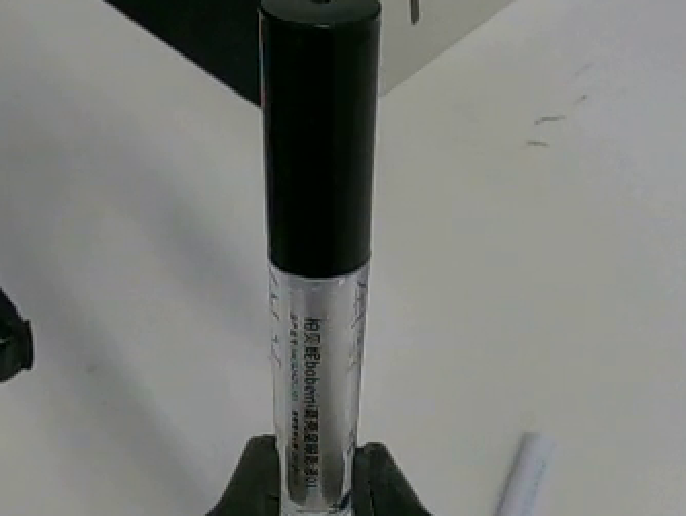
1. Which is farther from the spot the photo was taken from, the spot at pixel 615,329 or the spot at pixel 146,239?
spot at pixel 146,239
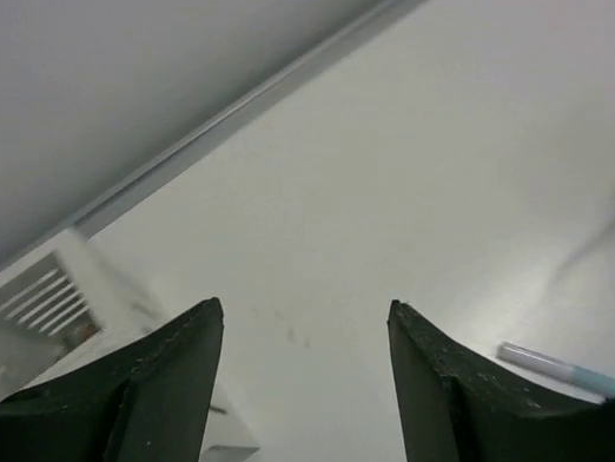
2. Which is farther from the spot the photo was taken from, the spot at pixel 422,98 or the spot at pixel 186,388?
spot at pixel 422,98
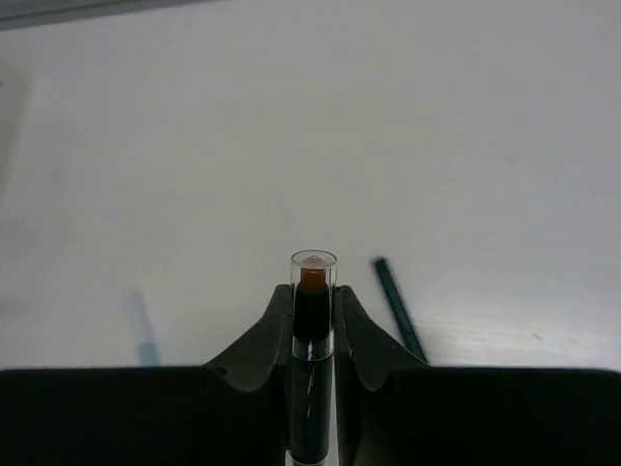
3. Which is farther from the spot the photo was taken from, the spot at pixel 517,78 or the spot at pixel 313,426?
spot at pixel 517,78
